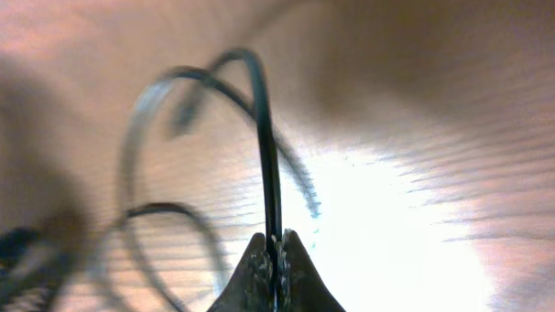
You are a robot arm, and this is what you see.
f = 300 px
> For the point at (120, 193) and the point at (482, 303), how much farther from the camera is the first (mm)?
46 mm
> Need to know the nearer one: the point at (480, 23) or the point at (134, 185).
the point at (480, 23)
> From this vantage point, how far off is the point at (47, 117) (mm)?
197 mm
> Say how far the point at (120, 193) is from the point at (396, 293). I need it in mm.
176 mm
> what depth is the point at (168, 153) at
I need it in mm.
177 mm
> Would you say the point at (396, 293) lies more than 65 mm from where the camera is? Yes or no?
yes
